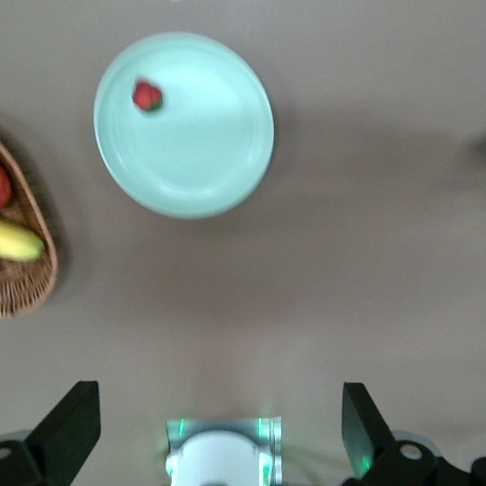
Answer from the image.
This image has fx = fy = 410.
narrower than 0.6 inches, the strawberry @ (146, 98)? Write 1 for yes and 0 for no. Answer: 0
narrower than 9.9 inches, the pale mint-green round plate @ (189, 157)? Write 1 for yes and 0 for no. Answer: 1
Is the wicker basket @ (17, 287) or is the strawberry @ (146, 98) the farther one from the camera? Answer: The wicker basket
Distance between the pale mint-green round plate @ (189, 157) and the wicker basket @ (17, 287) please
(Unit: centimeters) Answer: 29.9 centimeters
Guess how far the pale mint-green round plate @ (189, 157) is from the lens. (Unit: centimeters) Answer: 48.6 centimeters
